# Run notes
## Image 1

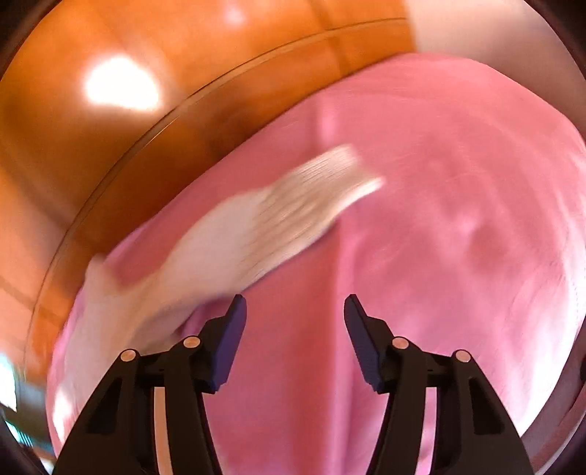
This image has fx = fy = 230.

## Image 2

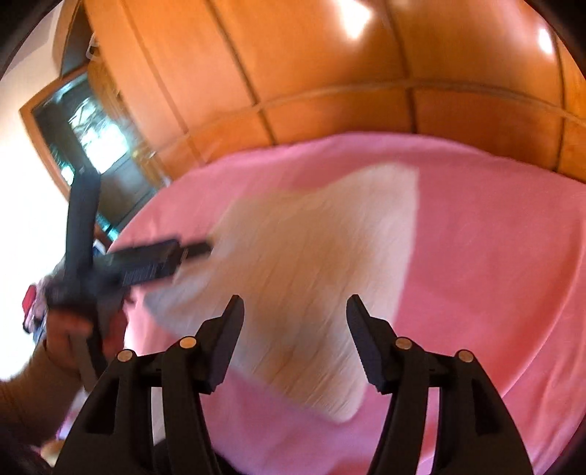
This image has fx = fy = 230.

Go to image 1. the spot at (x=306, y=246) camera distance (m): 0.19
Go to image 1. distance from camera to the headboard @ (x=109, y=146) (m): 0.29
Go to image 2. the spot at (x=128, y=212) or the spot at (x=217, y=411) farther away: spot at (x=128, y=212)
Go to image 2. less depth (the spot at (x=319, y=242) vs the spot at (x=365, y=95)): spot at (x=319, y=242)
